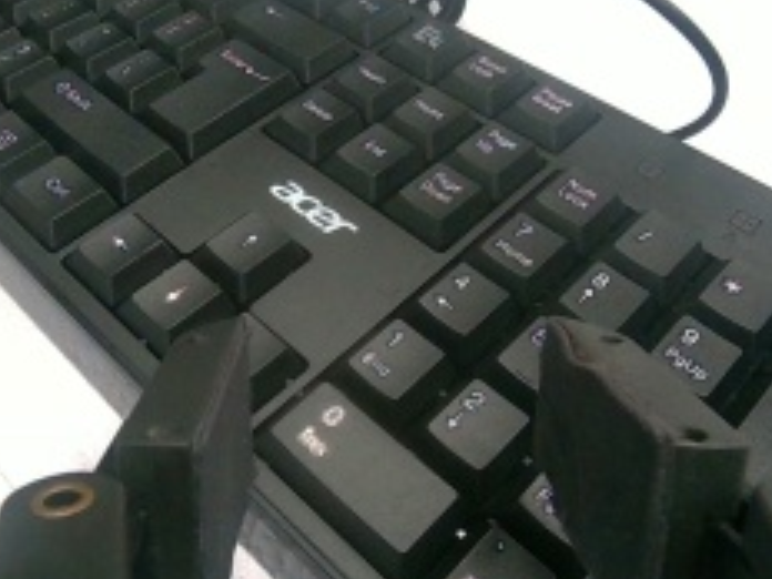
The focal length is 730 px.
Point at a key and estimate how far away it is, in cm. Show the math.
Location: (387, 504)
Edges: (293, 410), (439, 551)
Size in the image = √((439 − 293)² + (551 − 410)²) = 203 px
Actual size ≈ 3.4 cm
Depth = focal length × actual size / size in the image = 730 × 3.4 / 203 = 12.2 cm
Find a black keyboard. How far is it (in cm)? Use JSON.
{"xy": [231, 144], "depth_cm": 17.2}
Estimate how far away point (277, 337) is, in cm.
13.9
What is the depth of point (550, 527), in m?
0.113
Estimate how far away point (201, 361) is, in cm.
8.8
